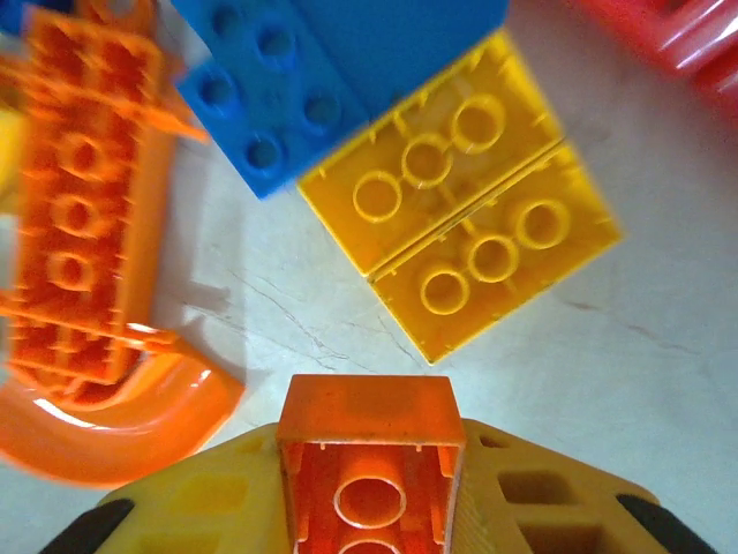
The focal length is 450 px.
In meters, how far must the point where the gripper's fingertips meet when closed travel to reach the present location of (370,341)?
0.063

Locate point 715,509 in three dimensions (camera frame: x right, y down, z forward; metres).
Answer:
(0.133, 0.088, 0.171)

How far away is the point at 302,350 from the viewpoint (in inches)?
6.13

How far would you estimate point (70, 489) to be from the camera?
17.0cm

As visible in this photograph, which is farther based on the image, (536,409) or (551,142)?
(536,409)

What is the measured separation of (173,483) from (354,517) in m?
0.033

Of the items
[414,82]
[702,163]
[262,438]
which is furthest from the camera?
[702,163]

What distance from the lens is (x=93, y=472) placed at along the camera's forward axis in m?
0.152

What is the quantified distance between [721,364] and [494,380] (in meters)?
0.079

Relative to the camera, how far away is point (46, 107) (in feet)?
0.380

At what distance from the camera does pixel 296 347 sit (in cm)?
15.5

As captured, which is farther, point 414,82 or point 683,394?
point 683,394

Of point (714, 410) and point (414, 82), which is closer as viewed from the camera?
point (414, 82)

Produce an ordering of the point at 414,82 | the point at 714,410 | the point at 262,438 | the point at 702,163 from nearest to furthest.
1. the point at 262,438
2. the point at 414,82
3. the point at 702,163
4. the point at 714,410

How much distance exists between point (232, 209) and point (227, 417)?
0.224 ft

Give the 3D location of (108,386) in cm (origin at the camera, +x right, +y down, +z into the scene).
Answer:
(-8.0, 3.4, 14.1)

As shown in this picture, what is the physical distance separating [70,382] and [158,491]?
90mm

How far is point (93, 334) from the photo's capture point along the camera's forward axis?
129mm

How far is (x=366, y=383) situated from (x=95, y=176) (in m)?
0.091

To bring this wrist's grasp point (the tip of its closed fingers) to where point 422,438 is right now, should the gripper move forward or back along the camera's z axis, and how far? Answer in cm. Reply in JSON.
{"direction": "back", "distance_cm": 2.0}

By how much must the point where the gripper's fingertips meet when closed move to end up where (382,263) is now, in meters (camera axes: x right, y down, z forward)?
(0.004, -0.039, 0.031)

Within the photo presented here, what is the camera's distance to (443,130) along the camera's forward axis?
120 millimetres

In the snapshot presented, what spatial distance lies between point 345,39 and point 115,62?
60 mm

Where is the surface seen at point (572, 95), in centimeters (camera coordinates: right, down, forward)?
(6.3, -5.5, 13.5)

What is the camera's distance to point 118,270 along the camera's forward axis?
130 millimetres

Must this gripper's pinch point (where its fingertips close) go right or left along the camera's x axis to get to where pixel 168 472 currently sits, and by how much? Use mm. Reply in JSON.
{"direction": "left", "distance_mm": 32}

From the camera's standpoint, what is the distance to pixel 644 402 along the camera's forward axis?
0.524ft
